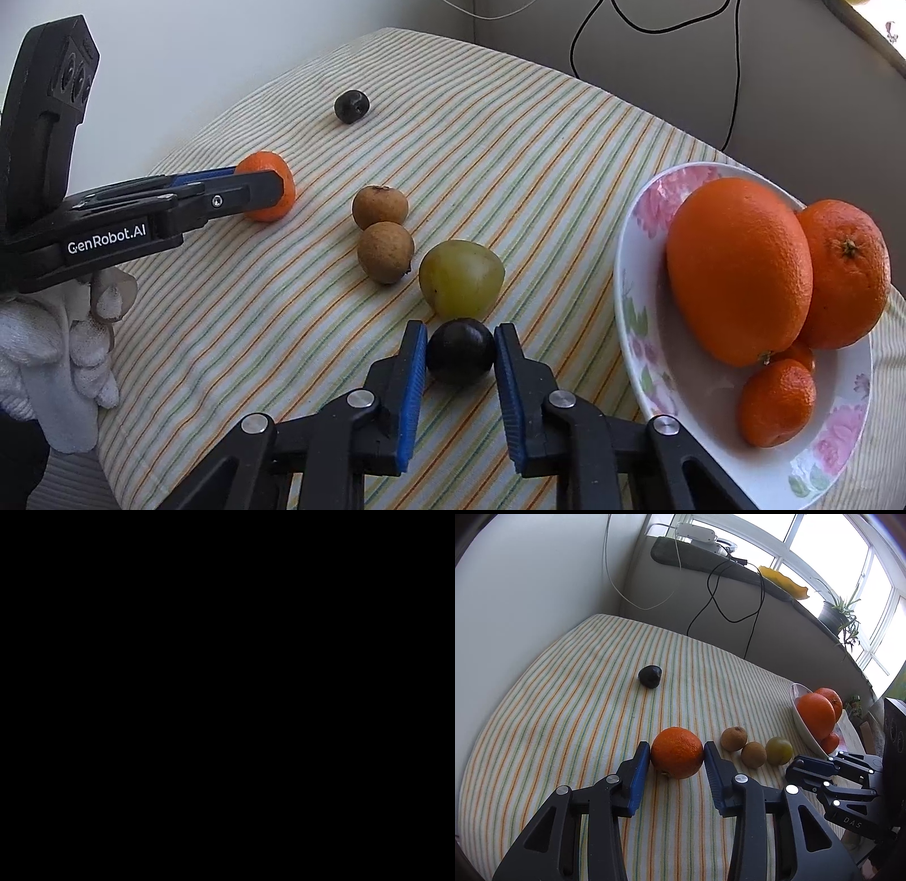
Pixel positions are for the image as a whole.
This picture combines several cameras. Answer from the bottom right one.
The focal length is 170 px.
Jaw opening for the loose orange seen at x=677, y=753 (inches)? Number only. 1.4
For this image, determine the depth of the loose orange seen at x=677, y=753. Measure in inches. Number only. 4.1
